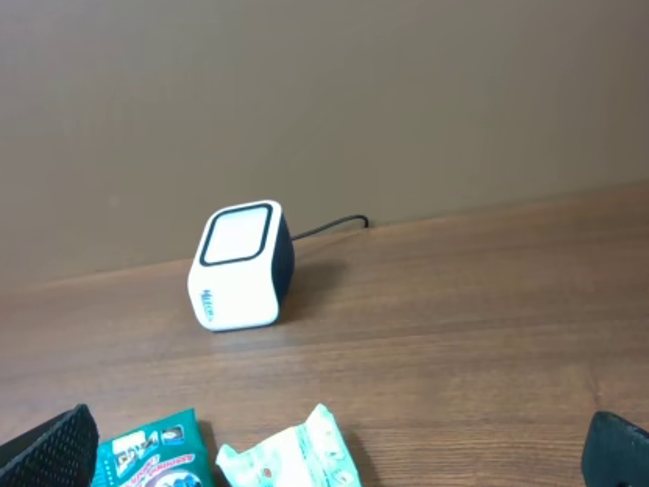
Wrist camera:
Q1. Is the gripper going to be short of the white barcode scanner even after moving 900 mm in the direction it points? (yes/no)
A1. No

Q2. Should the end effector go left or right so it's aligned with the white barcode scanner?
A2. Left

